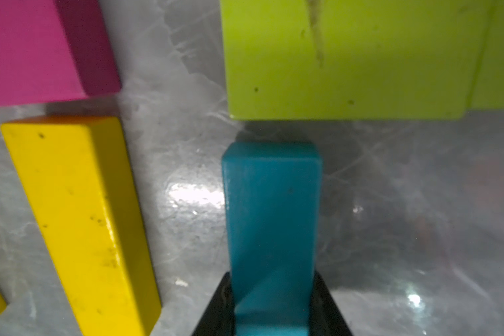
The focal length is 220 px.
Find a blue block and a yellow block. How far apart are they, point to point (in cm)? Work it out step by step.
Blue block: at (271, 174), depth ≈ 6.2 cm
Yellow block: at (68, 153), depth ≈ 6.8 cm
Gap in the image plane ≈ 6.2 cm
Depth gap = 6.8 - 6.2 = 0.6 cm
Total distance = √(gap in the image plane² + depth gap²) = √(6.2² + 0.6²) = 6.2 cm
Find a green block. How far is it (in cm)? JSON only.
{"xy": [364, 47], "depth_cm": 5.1}
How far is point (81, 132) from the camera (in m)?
0.066
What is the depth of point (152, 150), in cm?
8.0
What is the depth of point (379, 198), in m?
0.078
